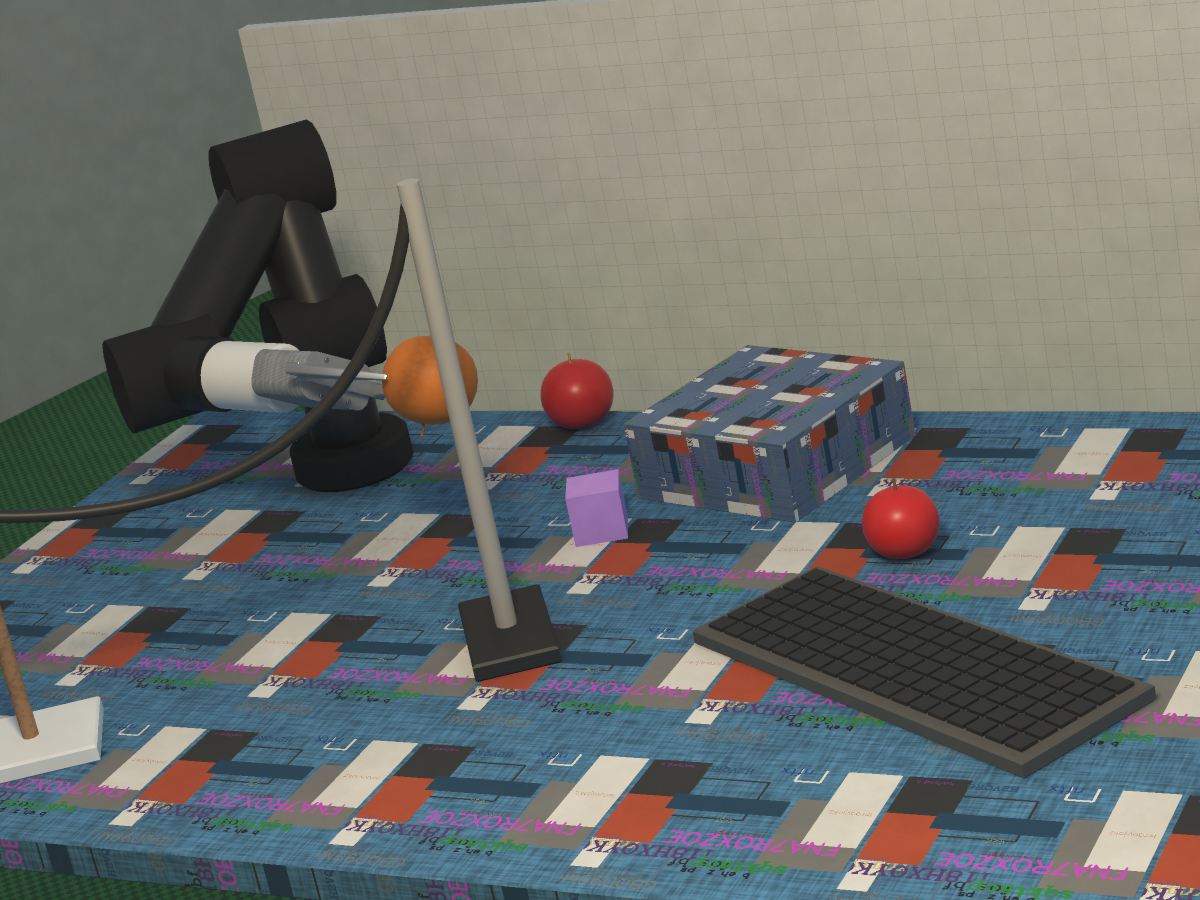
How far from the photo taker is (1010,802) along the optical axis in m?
1.800

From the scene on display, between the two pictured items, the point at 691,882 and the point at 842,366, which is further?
the point at 842,366

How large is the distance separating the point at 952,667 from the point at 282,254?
2.756ft

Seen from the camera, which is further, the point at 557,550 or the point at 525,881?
the point at 557,550

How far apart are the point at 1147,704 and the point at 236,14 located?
390.6 cm

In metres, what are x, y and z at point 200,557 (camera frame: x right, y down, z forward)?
(-0.361, 0.097, 2.453)

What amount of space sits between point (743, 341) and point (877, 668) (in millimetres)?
854

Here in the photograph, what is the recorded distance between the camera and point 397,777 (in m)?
1.994

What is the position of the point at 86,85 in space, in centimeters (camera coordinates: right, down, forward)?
(-98.9, -70.2, 522.6)

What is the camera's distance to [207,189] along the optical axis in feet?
17.967

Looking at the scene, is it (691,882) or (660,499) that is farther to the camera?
(660,499)

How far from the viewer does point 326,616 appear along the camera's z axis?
228.2cm

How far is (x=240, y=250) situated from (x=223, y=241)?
0.057 feet

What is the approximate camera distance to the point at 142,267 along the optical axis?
5.378m

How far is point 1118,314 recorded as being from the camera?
8.498 feet

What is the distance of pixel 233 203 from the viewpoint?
8.128 feet

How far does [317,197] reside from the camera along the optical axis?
2.508 metres
